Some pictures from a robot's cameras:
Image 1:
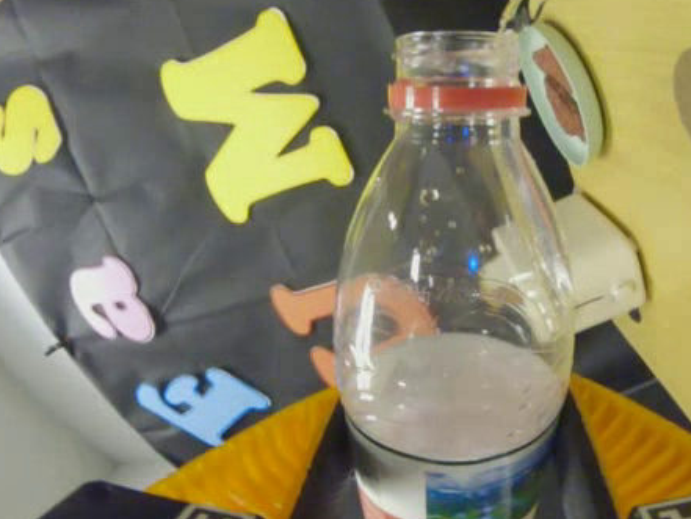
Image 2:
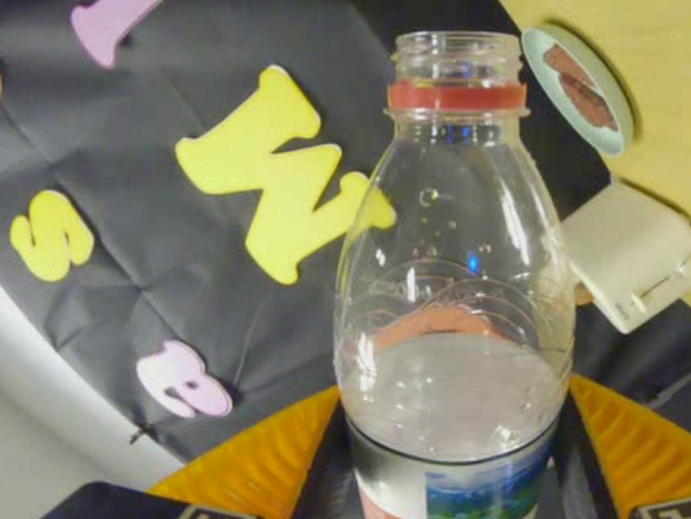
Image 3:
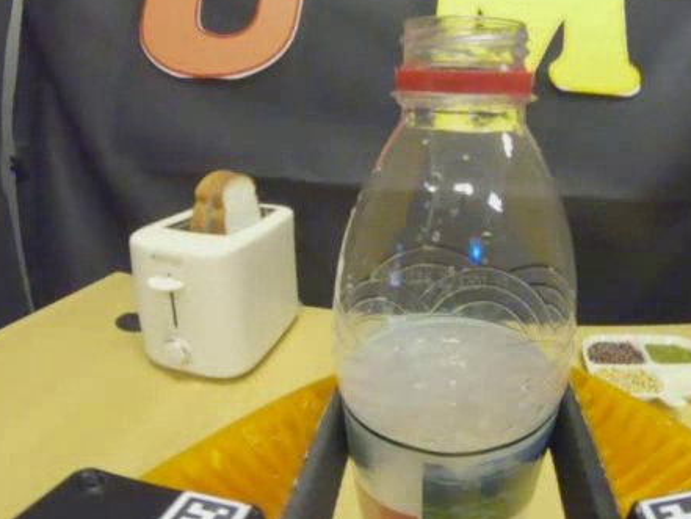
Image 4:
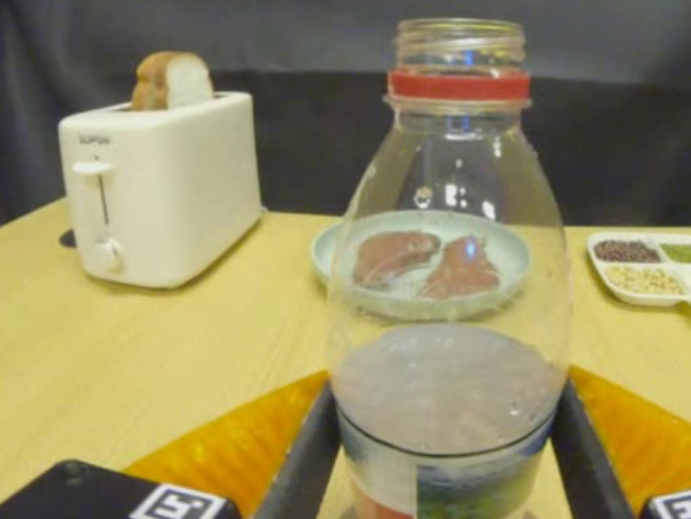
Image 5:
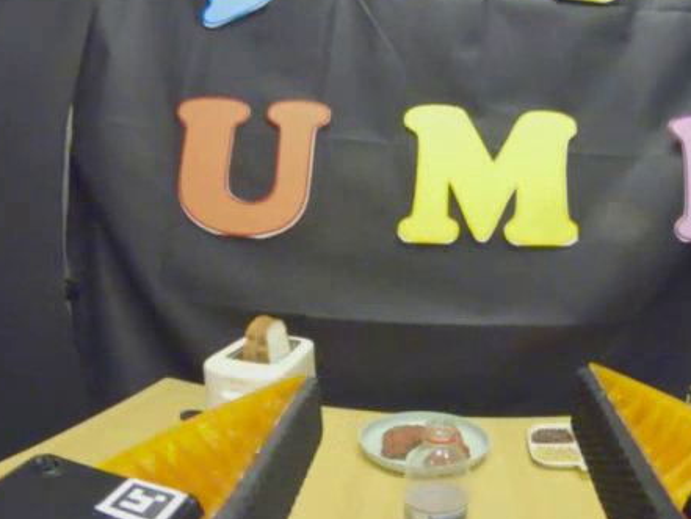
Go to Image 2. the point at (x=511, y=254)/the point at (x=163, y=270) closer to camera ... The point at (x=511, y=254).
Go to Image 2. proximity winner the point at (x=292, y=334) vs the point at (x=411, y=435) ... The point at (x=411, y=435).
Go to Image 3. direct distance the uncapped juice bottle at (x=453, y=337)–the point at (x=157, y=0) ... 79.3 cm.
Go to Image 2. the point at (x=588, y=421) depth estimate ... 11.1 cm.
